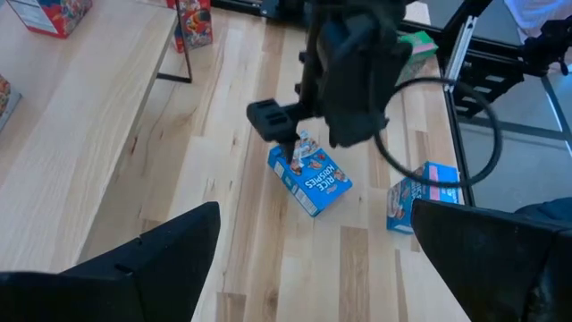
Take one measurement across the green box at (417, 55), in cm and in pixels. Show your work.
Real size ≈ 7.9 cm
Edges: (416, 74), (419, 32)
Size in pixels = sqrt((419 - 416)^2 + (74 - 32)^2) = 42 px
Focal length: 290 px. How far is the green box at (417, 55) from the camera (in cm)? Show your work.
Depth = focal length * real size / size in pixels = 290 * 7.9 / 42 = 54.5 cm
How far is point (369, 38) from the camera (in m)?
0.216
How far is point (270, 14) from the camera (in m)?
0.624
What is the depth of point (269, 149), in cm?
50.3
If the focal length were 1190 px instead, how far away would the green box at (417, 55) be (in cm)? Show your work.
Depth = focal length * real size / size in pixels = 1190 * 7.9 / 42 = 223.8 cm
